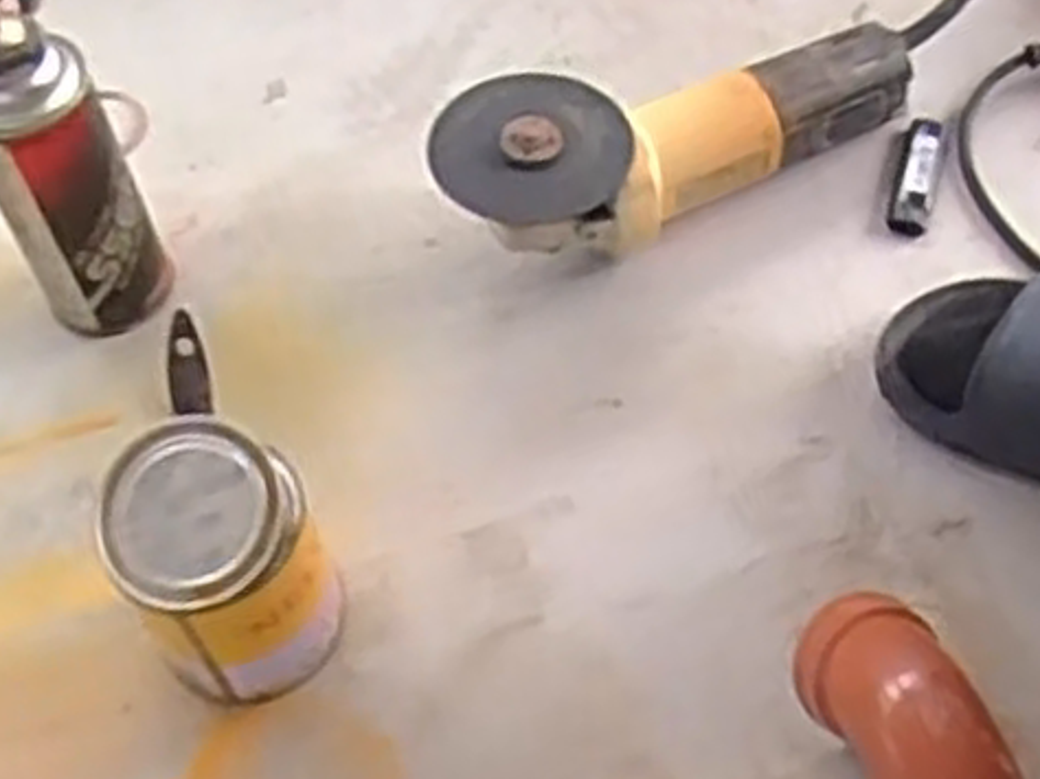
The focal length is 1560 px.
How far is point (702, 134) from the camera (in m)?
0.784
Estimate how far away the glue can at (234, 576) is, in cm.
67.8
